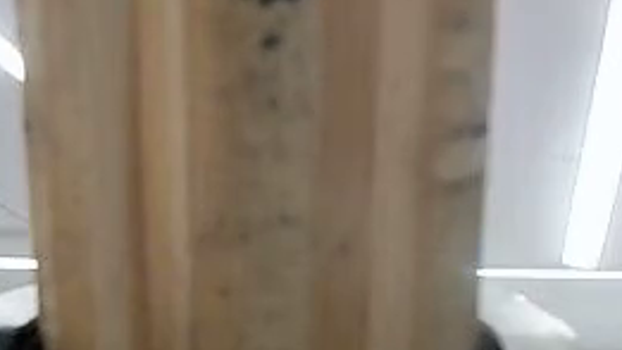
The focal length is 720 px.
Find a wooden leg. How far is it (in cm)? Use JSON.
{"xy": [256, 70], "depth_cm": 6.7}
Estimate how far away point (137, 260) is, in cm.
7.3
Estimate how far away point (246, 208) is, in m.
0.069
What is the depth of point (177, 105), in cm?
6.8
